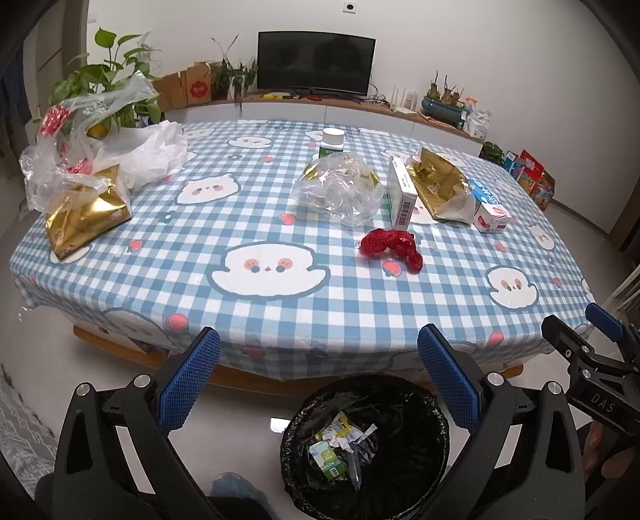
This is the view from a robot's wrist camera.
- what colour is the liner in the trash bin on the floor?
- black
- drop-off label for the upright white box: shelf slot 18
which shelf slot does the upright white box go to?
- slot 18
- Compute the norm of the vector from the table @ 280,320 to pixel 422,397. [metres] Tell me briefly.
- Just about 0.309 m.
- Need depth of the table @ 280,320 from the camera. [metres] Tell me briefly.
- About 0.220 m.
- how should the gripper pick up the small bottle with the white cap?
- grip the sides gently, keep it upright
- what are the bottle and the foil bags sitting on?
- They're on a table covered with a blue and white checked cloth with cartoon faces.
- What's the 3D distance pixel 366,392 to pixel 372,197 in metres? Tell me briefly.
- Approximately 0.331 m.
